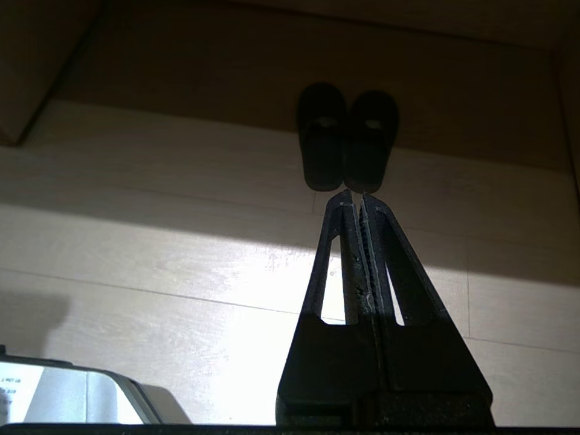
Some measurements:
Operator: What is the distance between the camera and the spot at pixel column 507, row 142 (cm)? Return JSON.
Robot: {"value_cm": 81.9}
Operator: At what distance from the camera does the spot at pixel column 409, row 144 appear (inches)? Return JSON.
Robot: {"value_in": 32.5}
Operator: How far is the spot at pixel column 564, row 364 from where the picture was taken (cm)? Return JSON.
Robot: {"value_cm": 62.0}
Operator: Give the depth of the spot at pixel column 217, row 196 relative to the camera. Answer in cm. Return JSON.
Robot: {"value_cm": 78.3}
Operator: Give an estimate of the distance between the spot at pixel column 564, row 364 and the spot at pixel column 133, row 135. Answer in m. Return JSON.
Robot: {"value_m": 0.935}
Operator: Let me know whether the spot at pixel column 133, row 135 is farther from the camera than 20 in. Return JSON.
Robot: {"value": true}
